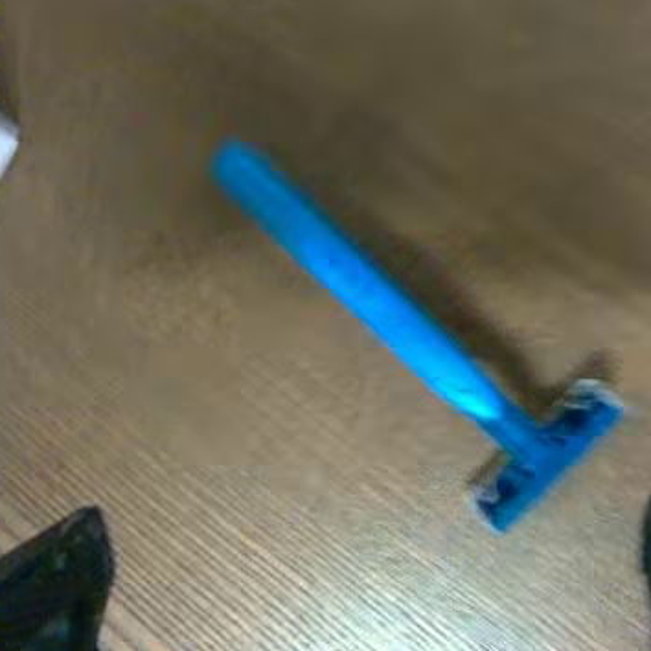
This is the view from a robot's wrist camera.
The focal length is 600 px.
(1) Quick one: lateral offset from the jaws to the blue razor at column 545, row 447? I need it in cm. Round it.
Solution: Right by 4 centimeters
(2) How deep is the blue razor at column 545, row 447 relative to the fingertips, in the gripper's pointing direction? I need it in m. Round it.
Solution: Approx. 0.04 meters
